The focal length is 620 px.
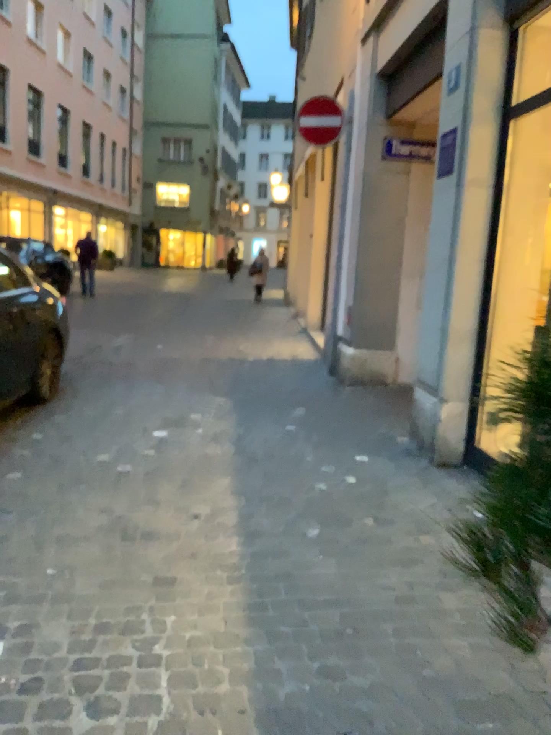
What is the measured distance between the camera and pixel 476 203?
12.2 ft

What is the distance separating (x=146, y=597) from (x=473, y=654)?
1182mm

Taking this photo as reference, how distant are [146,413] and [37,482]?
56.3 inches

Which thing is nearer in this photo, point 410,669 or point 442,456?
point 410,669

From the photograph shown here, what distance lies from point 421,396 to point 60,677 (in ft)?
10.2

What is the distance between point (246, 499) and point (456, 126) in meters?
2.55

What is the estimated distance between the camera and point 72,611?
2229 millimetres

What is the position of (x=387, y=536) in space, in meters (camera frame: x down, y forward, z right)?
(0.84, 2.91, 0.53)

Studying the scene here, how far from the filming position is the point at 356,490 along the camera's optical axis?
136 inches

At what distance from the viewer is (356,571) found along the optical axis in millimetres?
2576

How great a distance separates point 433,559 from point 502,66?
284 cm

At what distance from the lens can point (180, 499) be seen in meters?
3.26

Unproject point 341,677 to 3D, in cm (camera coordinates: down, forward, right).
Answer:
(99, 193, 21)

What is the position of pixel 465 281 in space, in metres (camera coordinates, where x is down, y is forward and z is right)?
(-0.48, 3.80, 1.17)

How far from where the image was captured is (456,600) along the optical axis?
7.77 ft

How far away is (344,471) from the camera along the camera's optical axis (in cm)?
376

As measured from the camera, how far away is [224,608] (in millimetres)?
2271

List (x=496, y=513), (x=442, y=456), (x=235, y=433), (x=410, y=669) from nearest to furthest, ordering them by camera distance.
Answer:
(x=496, y=513) → (x=410, y=669) → (x=442, y=456) → (x=235, y=433)

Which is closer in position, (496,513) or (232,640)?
(496,513)

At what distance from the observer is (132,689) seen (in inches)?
72.8

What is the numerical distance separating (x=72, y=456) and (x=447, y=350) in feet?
8.06

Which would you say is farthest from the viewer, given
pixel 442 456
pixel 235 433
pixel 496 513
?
pixel 235 433
